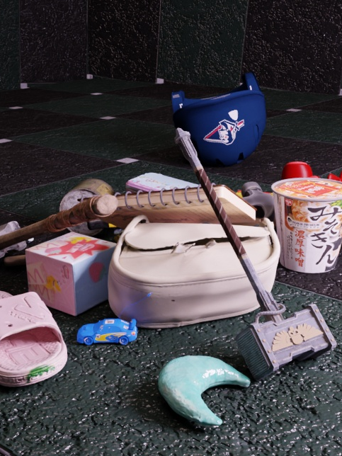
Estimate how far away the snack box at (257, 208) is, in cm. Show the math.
Edges: (238, 189), (261, 226)
Physical size parallel to the image plane ≈ 8.1 cm
Apparent size = √((261 - 238)² + (226 - 189)²) = 44 px
Focal length ≈ 650 px
Distance from the camera = focal length · physical size / apparent size = 650 · 8.1 / 44 = 119.7 cm
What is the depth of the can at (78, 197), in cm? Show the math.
Edges: (94, 178), (78, 233)
Physical size parallel to the image plane ≈ 10.3 cm
Apparent size = √((94 - 78)² + (233 - 178)²) = 57 px
Distance from the camera = focal length · physical size / apparent size = 650 · 10.3 / 57 = 117.5 cm
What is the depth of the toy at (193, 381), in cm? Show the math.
Edges: (158, 377), (222, 421)
Physical size parallel to the image plane ≈ 8.0 cm
Apparent size = √((222 - 158)² + (421 - 377)²) = 78 px
Distance from the camera = focal length · physical size / apparent size = 650 · 8.0 / 78 = 66.7 cm
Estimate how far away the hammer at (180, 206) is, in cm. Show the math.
Edges: (93, 222), (273, 217)
Physical size parallel to the image plane ≈ 30.8 cm
Apparent size = √((273 - 93)² + (222 - 217)²) = 180 px
Distance from the camera = focal length · physical size / apparent size = 650 · 30.8 / 180 = 111.2 cm
